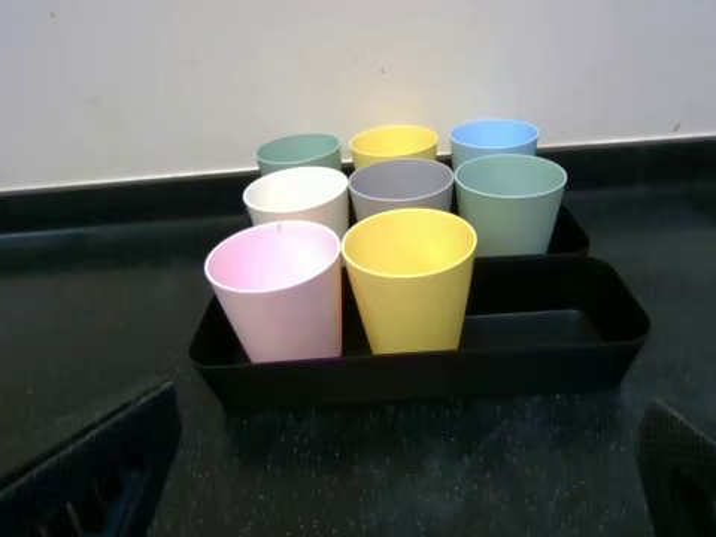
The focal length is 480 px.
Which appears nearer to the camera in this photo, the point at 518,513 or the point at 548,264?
the point at 518,513

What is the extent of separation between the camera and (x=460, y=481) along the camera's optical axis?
0.820ft

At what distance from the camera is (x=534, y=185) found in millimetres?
372

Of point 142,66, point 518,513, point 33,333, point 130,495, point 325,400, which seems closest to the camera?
point 130,495

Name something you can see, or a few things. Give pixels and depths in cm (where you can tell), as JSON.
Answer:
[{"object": "pink cup", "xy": [275, 293], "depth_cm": 25.4}, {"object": "yellow cup", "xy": [410, 276]}, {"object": "tray", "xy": [573, 357], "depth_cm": 26.6}]

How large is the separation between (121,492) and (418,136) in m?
0.437

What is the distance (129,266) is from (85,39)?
0.713ft

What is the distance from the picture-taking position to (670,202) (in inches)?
18.80

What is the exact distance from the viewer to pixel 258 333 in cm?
27.3

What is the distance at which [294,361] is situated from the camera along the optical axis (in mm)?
273

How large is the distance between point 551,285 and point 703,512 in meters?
0.284

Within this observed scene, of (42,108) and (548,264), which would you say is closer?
(548,264)

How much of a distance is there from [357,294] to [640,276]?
10.06 inches

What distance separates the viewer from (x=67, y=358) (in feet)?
1.179

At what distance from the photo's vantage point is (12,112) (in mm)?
501

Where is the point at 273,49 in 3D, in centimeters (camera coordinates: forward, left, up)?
(46.3, 7.9, 20.8)

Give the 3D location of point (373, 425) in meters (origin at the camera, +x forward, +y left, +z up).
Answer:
(0.286, -0.010, -0.093)

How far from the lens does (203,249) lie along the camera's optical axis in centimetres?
47.2
